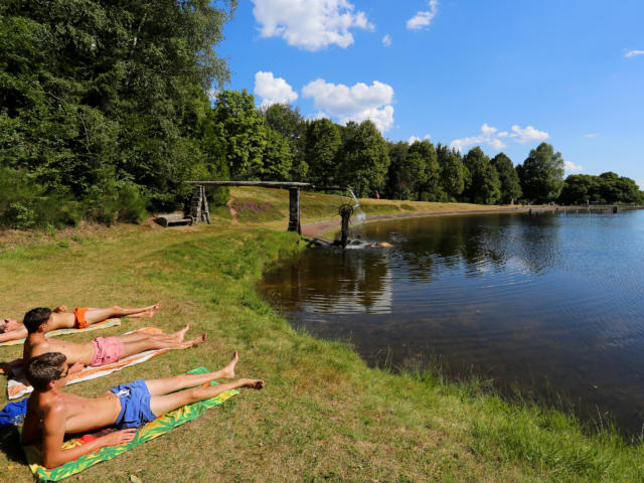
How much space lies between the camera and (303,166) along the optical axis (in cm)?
7169

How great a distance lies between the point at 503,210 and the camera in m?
79.1

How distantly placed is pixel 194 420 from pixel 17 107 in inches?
775

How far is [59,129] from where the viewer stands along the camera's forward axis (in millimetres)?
15742

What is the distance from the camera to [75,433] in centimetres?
393

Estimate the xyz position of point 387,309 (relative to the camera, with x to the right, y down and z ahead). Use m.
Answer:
(2.38, 2.45, 11.48)

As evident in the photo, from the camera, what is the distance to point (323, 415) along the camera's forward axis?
467 centimetres

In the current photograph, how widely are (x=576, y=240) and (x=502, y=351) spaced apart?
28544 mm

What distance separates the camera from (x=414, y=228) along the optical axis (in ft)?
133

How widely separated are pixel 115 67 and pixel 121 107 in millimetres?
2173

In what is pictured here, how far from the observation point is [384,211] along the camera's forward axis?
197ft

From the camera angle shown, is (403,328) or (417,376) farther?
(403,328)

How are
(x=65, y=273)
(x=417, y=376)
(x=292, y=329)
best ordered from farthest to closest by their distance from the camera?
(x=65, y=273) → (x=292, y=329) → (x=417, y=376)

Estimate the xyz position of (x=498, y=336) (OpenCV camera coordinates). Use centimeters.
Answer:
(517, 278, 931)

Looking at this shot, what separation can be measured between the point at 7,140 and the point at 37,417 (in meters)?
15.8

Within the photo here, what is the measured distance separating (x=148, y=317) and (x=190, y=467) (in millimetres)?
5455

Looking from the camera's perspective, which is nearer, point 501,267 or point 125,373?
point 125,373

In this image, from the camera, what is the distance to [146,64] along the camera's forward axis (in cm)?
1970

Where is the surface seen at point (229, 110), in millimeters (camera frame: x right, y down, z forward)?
(-15735, -22442, 54344)

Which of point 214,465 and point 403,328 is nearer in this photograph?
point 214,465

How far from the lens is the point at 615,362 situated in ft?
25.8

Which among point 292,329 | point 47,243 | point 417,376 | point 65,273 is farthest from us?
point 47,243

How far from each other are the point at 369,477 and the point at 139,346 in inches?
192
